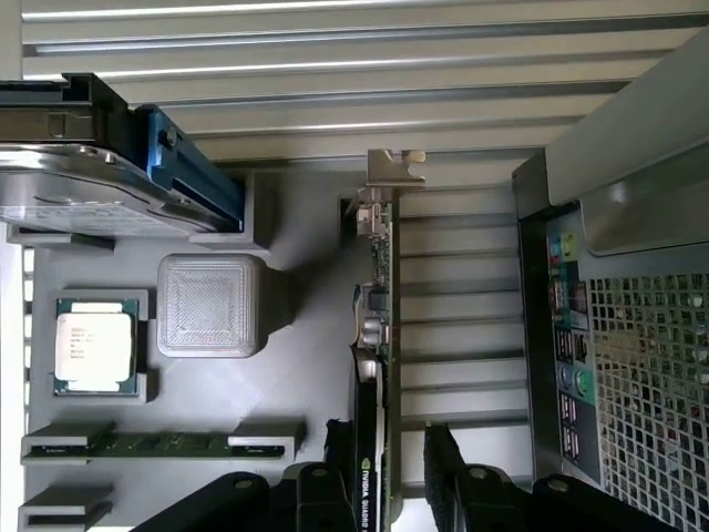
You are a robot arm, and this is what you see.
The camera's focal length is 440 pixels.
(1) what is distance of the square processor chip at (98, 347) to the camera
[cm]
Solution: 23.9
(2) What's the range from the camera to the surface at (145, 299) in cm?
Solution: 24.7
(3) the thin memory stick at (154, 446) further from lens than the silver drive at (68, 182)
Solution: yep
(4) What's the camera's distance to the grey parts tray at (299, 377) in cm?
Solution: 25.5
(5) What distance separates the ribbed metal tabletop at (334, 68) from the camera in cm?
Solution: 27.1
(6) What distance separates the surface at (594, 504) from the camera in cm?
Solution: 9.4
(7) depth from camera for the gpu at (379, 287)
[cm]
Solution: 19.3
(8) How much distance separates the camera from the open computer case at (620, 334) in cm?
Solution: 18.1
